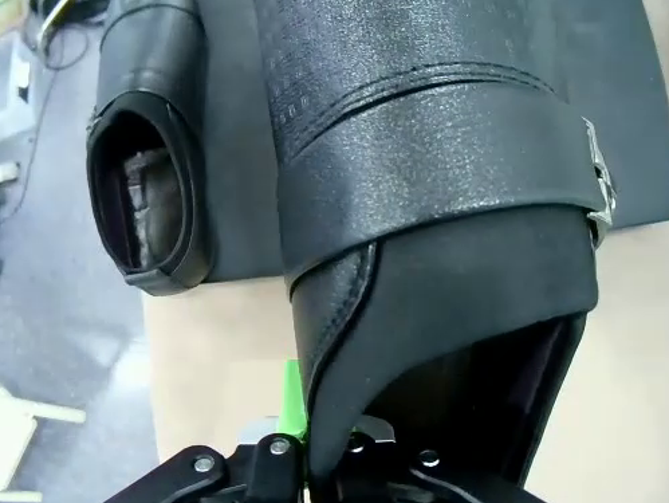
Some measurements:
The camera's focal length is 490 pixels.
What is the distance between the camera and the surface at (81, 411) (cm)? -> ~127.4 cm
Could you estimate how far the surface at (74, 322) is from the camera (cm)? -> ~131.9 cm
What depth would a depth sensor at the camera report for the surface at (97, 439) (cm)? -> ~125.8 cm
